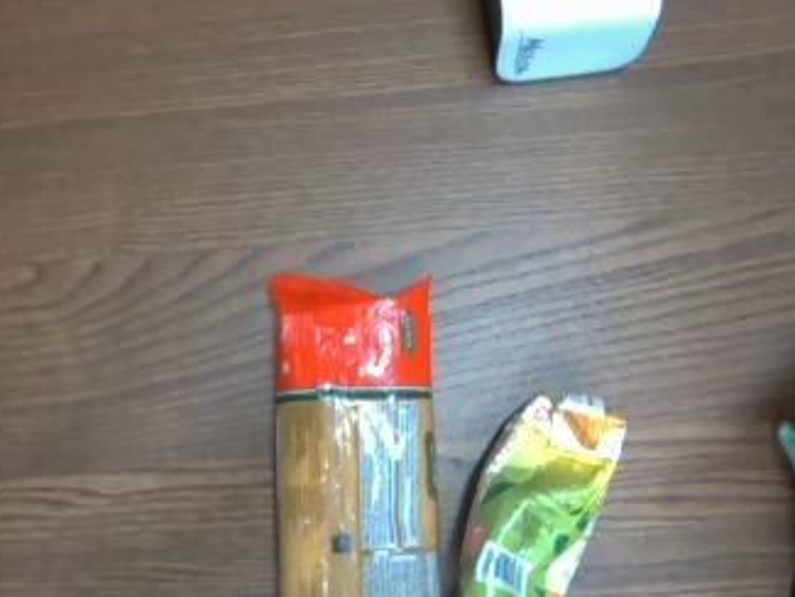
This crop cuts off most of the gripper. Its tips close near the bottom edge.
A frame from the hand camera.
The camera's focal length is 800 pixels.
- the green packet left-right relation to gripper: right
- the green packet depth from viewpoint: 40.3 cm
